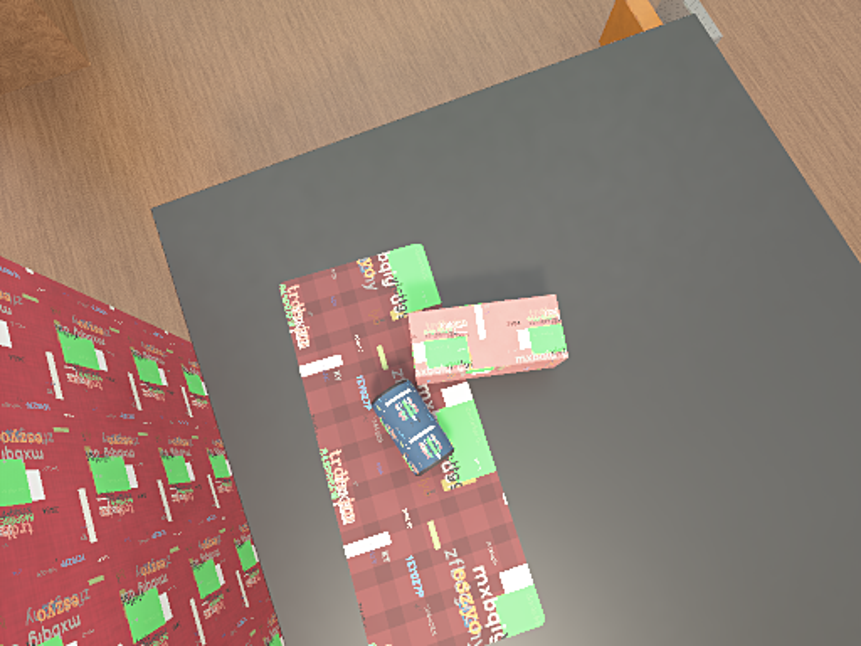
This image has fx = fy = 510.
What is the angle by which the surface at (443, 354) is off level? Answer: about 0°
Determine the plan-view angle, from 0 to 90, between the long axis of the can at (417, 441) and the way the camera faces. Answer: about 34°
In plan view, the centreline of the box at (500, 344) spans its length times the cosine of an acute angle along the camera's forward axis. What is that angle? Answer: about 82°
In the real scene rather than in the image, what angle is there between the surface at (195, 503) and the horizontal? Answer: about 90°
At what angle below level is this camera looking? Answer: about 76°
